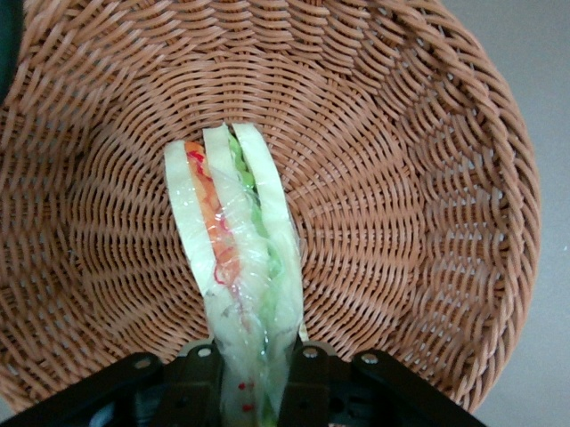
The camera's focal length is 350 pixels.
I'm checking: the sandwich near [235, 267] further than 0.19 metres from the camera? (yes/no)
no
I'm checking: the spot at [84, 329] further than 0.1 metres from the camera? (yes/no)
yes
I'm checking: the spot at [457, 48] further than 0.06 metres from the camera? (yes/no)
yes
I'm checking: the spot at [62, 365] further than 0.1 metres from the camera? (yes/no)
yes
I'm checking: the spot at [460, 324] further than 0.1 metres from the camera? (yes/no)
yes
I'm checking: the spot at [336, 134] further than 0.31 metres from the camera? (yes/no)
no
